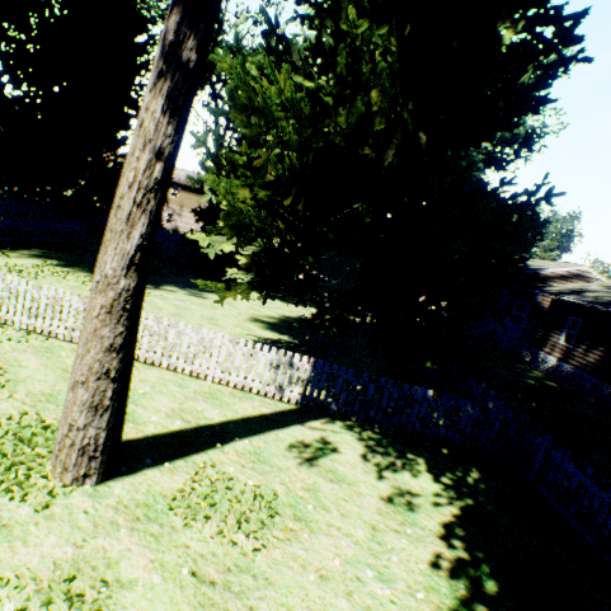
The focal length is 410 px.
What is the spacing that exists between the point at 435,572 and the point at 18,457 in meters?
6.13

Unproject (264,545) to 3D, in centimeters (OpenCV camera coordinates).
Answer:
(-57, 315, 542)

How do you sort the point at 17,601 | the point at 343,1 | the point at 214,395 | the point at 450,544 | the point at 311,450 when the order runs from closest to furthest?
the point at 17,601 → the point at 450,544 → the point at 311,450 → the point at 214,395 → the point at 343,1

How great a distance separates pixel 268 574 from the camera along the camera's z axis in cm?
504

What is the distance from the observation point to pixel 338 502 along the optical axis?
6.90 m

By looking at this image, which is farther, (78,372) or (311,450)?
(311,450)

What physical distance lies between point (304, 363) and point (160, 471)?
4422mm

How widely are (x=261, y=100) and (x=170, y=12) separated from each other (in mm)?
6122

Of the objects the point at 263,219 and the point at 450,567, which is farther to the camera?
the point at 263,219

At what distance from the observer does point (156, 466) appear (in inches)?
248

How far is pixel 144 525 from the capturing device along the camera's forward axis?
16.8ft

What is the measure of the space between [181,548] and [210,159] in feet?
38.1

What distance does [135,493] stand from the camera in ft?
18.4

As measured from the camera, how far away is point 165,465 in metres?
6.40

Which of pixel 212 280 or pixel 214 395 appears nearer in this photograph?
pixel 214 395

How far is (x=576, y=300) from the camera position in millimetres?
21676

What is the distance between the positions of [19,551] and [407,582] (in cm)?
477

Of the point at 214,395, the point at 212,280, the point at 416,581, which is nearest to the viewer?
the point at 416,581

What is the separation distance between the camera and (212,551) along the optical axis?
16.7 feet

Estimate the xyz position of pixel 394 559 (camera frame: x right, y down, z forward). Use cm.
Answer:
(120, 355, 594)

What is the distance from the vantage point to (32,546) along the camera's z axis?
14.2 feet

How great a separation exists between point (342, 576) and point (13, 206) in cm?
2947

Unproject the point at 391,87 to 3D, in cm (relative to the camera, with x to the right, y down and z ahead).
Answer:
(200, -521, 973)
